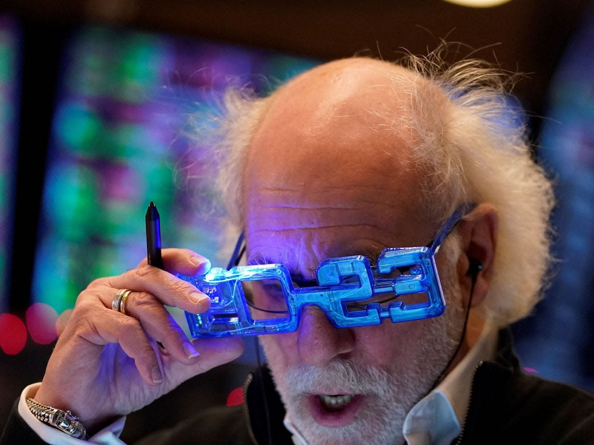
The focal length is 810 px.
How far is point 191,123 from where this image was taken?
250 centimetres

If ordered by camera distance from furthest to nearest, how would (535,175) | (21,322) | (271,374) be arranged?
(21,322)
(535,175)
(271,374)

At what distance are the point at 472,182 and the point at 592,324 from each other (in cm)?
200

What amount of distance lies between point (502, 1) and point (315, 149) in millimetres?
2055

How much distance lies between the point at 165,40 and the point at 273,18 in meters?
0.47

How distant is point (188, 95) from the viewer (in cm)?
348

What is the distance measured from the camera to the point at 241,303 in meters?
1.57

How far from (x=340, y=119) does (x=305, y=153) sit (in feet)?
0.36

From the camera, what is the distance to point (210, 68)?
351 cm

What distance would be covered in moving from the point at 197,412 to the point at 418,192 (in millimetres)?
1809

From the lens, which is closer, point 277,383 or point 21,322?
point 277,383

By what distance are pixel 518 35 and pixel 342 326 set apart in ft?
7.82

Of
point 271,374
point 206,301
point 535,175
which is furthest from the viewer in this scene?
point 535,175

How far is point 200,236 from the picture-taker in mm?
3600

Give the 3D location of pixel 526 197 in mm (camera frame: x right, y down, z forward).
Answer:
(606, -66, 2146)

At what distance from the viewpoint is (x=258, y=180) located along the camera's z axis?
5.89 ft

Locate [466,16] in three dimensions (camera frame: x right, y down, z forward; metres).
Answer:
(0.72, -0.88, 3.48)

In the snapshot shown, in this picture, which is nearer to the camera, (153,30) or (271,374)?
(271,374)

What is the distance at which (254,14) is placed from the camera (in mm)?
3552

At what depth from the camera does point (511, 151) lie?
7.12 feet

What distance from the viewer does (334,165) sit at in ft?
5.45

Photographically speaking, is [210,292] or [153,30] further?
[153,30]

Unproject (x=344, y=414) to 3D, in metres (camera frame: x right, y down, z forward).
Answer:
(0.10, 0.39, 1.66)
